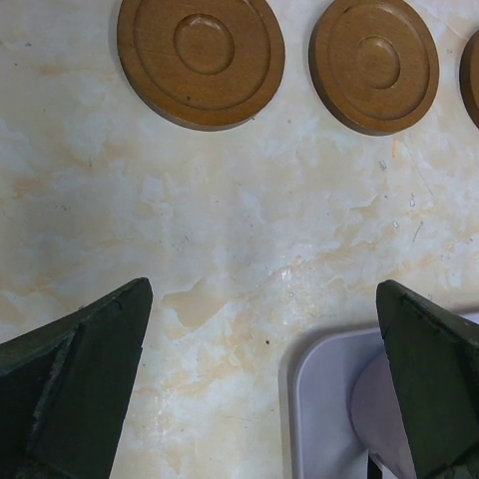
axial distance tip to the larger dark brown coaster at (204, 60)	17.3 centimeters
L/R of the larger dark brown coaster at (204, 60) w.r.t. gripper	Left
